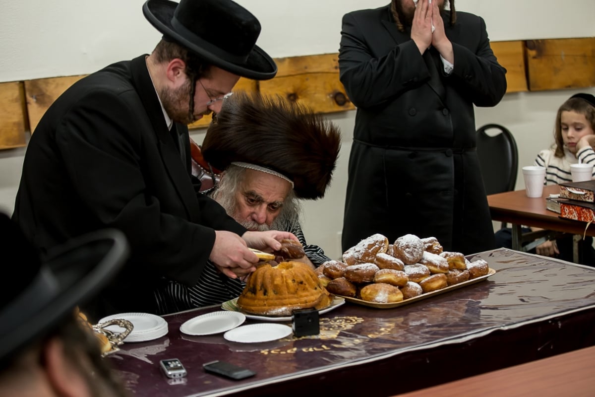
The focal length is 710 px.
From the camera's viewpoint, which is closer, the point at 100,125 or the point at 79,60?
the point at 100,125

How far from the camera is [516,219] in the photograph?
3.75 meters

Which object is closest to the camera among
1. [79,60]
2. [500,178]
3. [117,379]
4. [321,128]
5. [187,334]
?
[117,379]

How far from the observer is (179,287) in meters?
2.58

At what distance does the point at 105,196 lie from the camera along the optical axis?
2.14m

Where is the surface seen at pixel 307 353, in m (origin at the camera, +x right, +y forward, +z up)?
(0.03, 1.82, -0.40)

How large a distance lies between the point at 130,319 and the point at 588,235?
7.44ft

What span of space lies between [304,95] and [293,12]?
22.2 inches

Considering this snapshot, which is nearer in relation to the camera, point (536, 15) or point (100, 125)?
point (100, 125)

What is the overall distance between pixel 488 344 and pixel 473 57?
6.30 feet

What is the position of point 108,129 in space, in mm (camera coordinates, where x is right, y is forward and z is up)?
(-584, 2193, 213)

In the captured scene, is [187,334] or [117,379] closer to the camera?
[117,379]

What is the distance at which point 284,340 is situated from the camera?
194 cm

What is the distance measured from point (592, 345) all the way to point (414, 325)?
0.59m

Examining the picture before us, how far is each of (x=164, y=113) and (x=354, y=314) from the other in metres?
0.94

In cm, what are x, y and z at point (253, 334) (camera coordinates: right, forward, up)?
(-12, 199, -38)

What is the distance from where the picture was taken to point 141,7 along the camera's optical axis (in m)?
4.32

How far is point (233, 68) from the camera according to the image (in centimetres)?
228

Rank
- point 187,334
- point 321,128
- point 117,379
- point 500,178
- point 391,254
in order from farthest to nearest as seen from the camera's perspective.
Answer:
point 500,178 > point 321,128 > point 391,254 > point 187,334 > point 117,379

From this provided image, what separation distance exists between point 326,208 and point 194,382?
3.50 metres

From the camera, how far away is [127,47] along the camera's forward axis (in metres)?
4.28

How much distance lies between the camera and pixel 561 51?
19.7 ft

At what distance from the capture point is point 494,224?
613 cm
